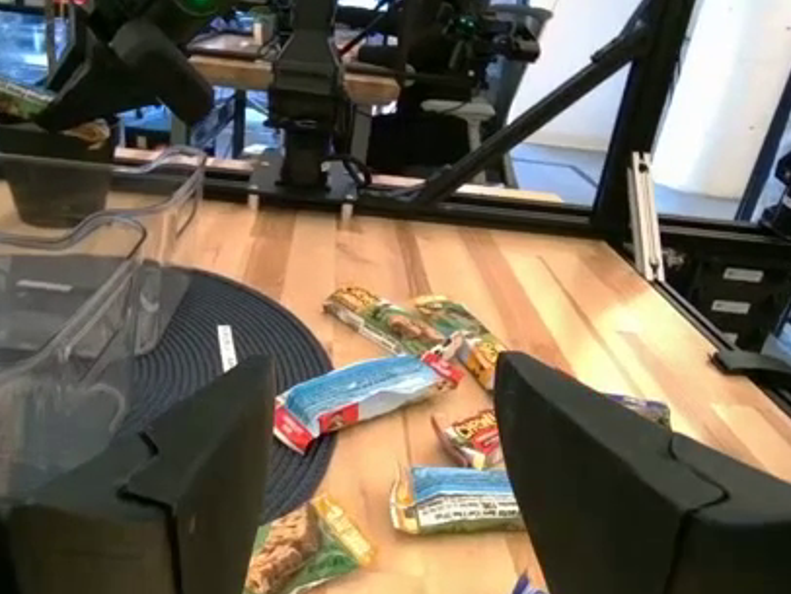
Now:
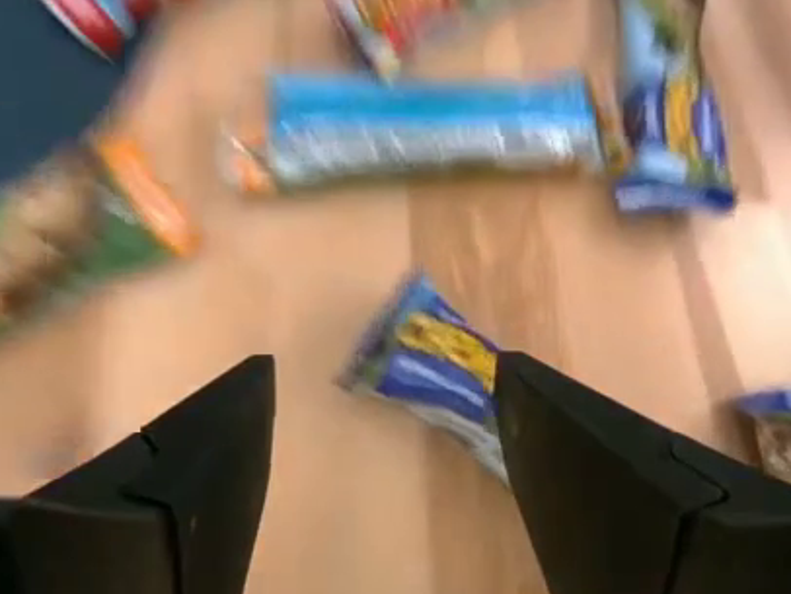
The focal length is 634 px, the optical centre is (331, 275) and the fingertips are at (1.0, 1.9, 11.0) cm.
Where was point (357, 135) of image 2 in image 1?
[469, 496]
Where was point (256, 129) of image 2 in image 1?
[404, 493]
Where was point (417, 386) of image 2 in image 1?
out of view
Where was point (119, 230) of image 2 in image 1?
[331, 547]
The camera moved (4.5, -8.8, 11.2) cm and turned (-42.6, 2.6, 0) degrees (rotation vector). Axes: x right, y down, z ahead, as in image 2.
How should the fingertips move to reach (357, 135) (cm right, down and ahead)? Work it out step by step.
Match in image 1: (469, 496)
Lens distortion: small
Corrected for the turn = (469, 496) rotated by (42.6, -2.6, 0) degrees = (441, 1)
Disparity in y = 1 - 135 = -134 px
Pixels from centre = 1 - 275 = -274 px
Depth = (focal length * move down - pixels from centre * move ahead) / disparity = (634 * (-8.8) - (-274) * 11.2) / (-134) = (-5579.2 - (-3068.8)) / (-134) = -2510.4 / (-134) = 18.7 cm
Right of the camera = (x - centre x) * depth / focal length = (357 - 331) * 18.7 / 634 = 0.8 cm
Down from the camera = (y - centre y) * depth / focal length = (135 - 275) * 18.7 / 634 = -4.1 cm
Offset = (right, down, depth) - fingertips = (0.8, -4.1, 18.7) - (1.0, 1.9, 11.0) = (-0.2, -6.0, 7.7) cm
If I closed now, would that point be between the fingertips? no
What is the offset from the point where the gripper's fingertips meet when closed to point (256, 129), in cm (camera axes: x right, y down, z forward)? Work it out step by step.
Match in image 1: (404, 493)
Lens distortion: small
Corrected for the turn = (404, 493) rotated by (42.6, -2.6, 0) degrees = (375, -2)
Disparity in y = -2 - 129 = -131 px
Pixels from centre = -2 - 275 = -277 px
Depth = (focal length * move down - pixels from centre * move ahead) / disparity = (634 * (-8.8) - (-277) * 11.2) / (-131) = (-5579.2 - (-3102.4)) / (-131) = -2476.8 / (-131) = 18.9 cm
Right of the camera = (x - centre x) * depth / focal length = (256 - 331) * 18.9 / 634 = -2.2 cm
Down from the camera = (y - centre y) * depth / focal length = (129 - 275) * 18.9 / 634 = -4.4 cm
Offset = (right, down, depth) - fingertips = (-2.2, -4.4, 18.9) - (1.0, 1.9, 11.0) = (-3.2, -6.3, 7.9) cm
If I closed now, would that point be between the fingertips? no
